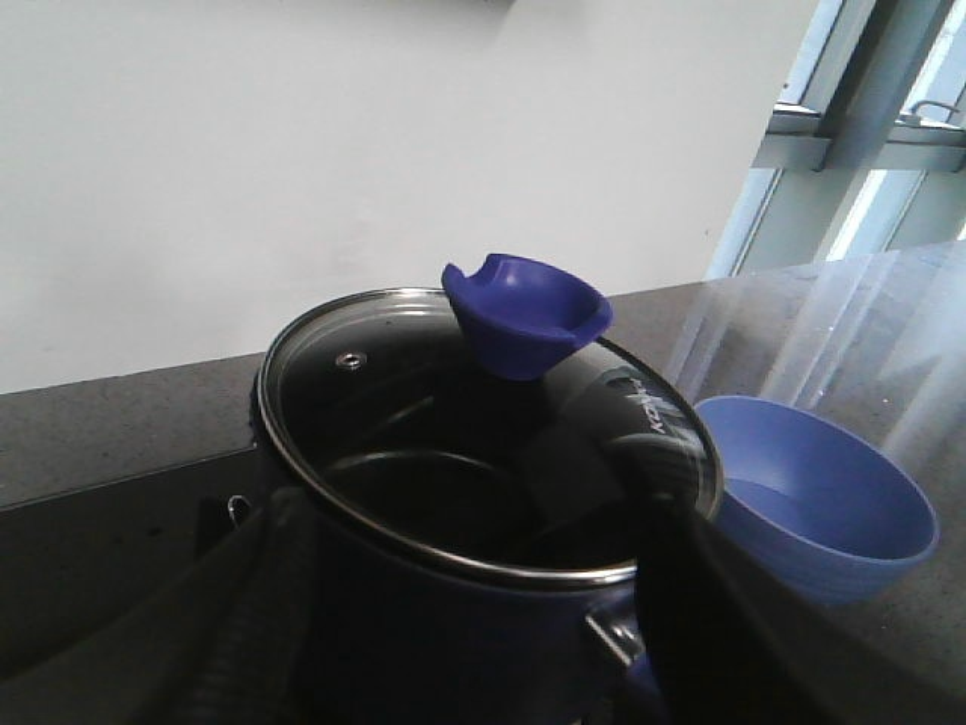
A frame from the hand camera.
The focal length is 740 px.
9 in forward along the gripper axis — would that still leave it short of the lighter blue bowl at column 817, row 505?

Yes

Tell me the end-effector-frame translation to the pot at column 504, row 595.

0.3 in right; 2.6 in down; 2.7 in forward

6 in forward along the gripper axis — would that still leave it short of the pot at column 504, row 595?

No

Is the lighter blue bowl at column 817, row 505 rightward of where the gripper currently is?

Yes

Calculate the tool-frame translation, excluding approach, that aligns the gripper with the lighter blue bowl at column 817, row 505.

8.9 in right; 8.2 in down

